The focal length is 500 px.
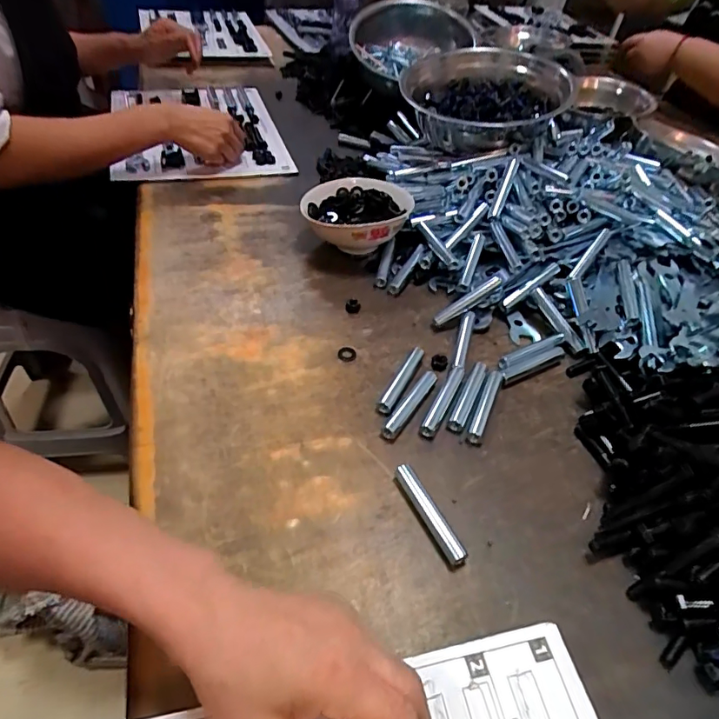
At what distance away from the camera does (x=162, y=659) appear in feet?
1.024

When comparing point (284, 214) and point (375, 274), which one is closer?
point (375, 274)

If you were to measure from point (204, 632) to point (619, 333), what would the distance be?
50.6 cm

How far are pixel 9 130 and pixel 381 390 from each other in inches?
21.44

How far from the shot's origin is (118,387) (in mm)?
1005

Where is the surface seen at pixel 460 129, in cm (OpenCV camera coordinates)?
(14.7, -33.4, 72.4)

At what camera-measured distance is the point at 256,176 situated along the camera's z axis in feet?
2.595

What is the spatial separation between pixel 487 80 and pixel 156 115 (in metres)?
0.537

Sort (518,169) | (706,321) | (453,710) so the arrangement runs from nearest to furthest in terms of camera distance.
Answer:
(453,710)
(706,321)
(518,169)

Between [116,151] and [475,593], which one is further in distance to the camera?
[116,151]

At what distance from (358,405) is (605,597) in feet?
0.839

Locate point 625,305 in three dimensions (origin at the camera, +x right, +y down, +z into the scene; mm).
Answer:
(304, -62, 570)

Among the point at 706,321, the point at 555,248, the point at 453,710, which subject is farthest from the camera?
the point at 555,248

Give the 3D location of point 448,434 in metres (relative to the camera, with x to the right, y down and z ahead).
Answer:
(0.084, 0.071, 0.470)

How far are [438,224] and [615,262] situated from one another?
0.749 feet

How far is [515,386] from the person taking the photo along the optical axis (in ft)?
1.712

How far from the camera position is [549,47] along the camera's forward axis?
1145 millimetres

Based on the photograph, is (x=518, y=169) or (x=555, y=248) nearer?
(x=555, y=248)

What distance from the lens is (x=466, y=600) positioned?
1.204ft

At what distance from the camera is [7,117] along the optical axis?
1.932 ft

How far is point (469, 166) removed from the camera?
717 millimetres

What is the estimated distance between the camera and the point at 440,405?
0.479 metres

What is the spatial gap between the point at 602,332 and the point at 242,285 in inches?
16.42
